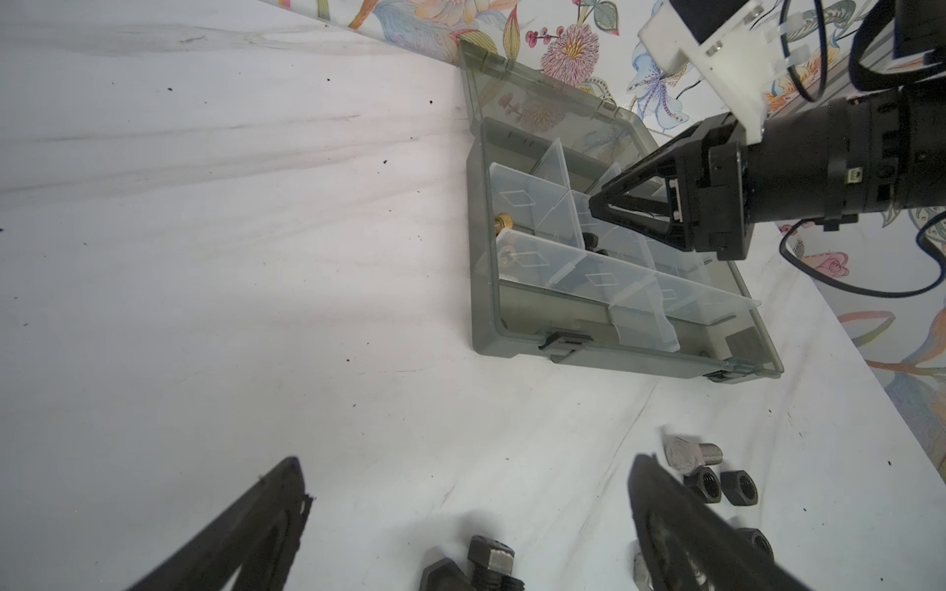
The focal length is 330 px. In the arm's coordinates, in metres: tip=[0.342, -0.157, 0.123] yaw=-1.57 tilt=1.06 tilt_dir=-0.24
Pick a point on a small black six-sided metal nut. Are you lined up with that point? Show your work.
Small black six-sided metal nut: pixel (701, 481)
Going straight down, the gripper lands at: (391, 488)
Offset right in the picture ≈ 0.227 m
Offset up in the picture ≈ 0.006 m
Picture right, in the arm's axes = (cos(yaw), sin(yaw)) = (cos(-1.57), sin(-1.57)) = (0.001, -1.000)
Picture up, in the arm's axes = (-sin(yaw), cos(yaw)) = (1.000, 0.001)
Move = offset right × picture right + offset up × picture up = 0.227 × (0.001, -1.000) + 0.006 × (1.000, 0.001) = (0.006, -0.227) m
New position = tip + move = (0.342, -0.157) + (0.006, -0.227) = (0.348, -0.384) m
Length of the move = √(0.006² + (-0.227)²) = 0.227 m
Lined up (within 0.02 m)? 0.227 ≥ 0.02, so no
